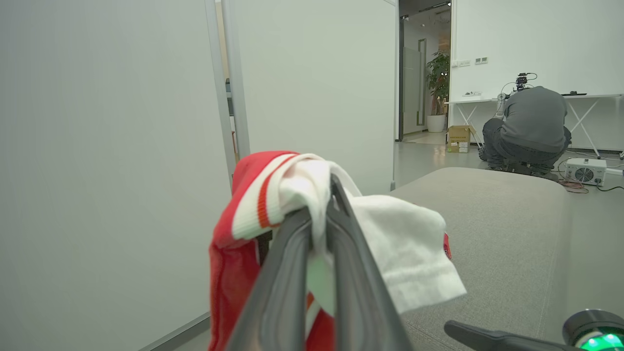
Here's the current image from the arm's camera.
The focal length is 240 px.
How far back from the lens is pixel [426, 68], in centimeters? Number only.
459.1
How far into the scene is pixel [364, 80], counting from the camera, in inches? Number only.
46.1
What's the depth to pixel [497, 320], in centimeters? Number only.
35.8
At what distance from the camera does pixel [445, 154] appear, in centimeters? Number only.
321.1
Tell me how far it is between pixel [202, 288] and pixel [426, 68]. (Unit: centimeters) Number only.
517.3
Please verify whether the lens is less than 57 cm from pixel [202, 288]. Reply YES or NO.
NO
